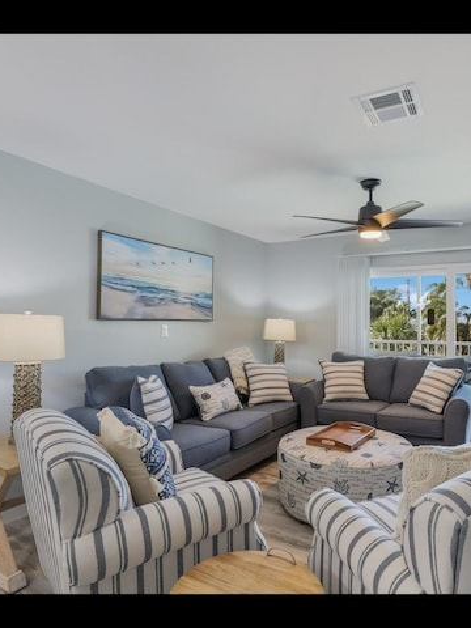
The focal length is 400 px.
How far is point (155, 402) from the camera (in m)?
2.88
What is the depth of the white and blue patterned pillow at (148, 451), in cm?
163.2
